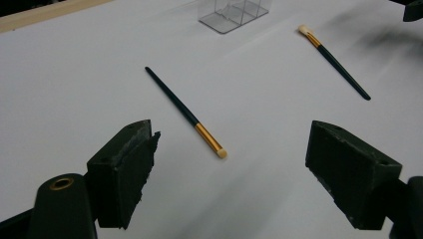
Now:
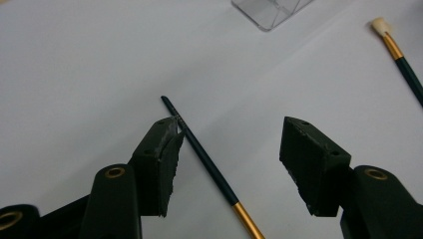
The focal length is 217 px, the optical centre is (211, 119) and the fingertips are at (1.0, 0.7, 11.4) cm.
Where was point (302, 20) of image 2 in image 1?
[249, 28]
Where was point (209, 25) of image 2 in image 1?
[181, 32]
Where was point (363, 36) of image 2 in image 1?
[293, 36]
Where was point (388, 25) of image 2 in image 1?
[309, 29]
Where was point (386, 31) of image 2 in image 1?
[308, 31]
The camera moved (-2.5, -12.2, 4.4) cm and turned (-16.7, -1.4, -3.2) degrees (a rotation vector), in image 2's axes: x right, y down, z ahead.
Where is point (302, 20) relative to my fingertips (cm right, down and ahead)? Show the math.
Match in image 1: (249, 28)
Lens distortion: small
With the camera's turn undone = (249, 28) rotated by (16.7, 1.4, 3.2) degrees = (270, -57)
Shift in y = -57 - 20 = -77 px
Pixels from centre = -57 - 119 = -176 px
Depth = (focal length * move down - pixels from centre * move ahead) / shift = (217 * (-12.2) - (-176) * 4.4) / (-77) = (-2647.4 - (-774.4)) / (-77) = -1873 / (-77) = 24.3 cm
Right of the camera ≈ 10.3 cm
Down from the camera ≈ -11.3 cm
From the fingertips = (right, down, depth) - fingertips = (10.3, -11.3, 24.3) - (1.0, 0.7, 11.4) = (9.3, -12.0, 12.9) cm
Between the fingers? no
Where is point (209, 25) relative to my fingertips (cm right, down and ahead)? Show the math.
Match in image 1: (181, 32)
Lens distortion: small
With the camera's turn undone = (181, 32) rotated by (16.7, 1.4, 3.2) degrees = (189, -55)
Shift in y = -55 - 25 = -80 px
Pixels from centre = -55 - 119 = -174 px
Depth = (focal length * move down - pixels from centre * move ahead) / shift = (217 * (-12.2) - (-174) * 4.4) / (-80) = (-2647.4 - (-765.6)) / (-80) = -1881.8 / (-80) = 23.5 cm
Right of the camera = (x - centre x) * depth / focal length = (209 - 211) * 23.5 / 217 = -0.2 cm
Down from the camera = (y - centre y) * depth / focal length = (25 - 119) * 23.5 / 217 = -10.2 cm
From the fingertips = (right, down, depth) - fingertips = (-0.2, -10.2, 23.5) - (1.0, 0.7, 11.4) = (-1.2, -10.9, 12.1) cm
Between the fingers? no
